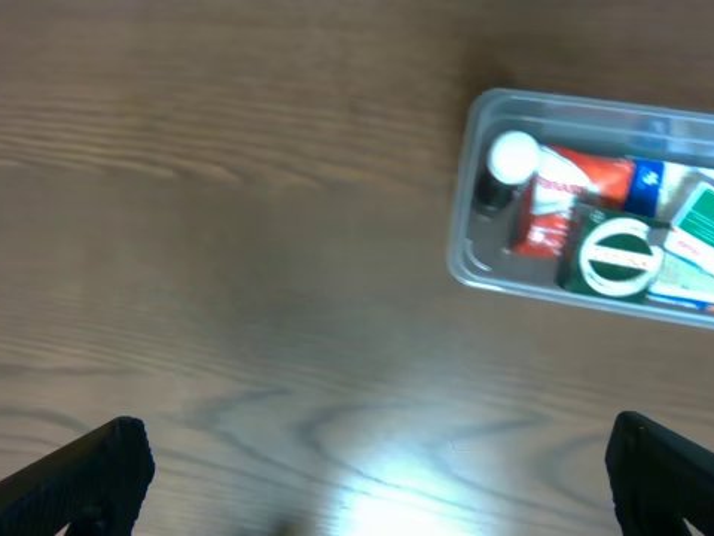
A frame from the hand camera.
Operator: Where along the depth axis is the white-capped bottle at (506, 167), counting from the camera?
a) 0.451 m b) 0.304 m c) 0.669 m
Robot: b
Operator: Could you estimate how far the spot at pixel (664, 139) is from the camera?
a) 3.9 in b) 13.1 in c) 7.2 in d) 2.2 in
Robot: b
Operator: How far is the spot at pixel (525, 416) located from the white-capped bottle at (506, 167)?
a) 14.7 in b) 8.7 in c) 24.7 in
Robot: b
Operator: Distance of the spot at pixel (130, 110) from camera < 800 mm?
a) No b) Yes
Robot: b
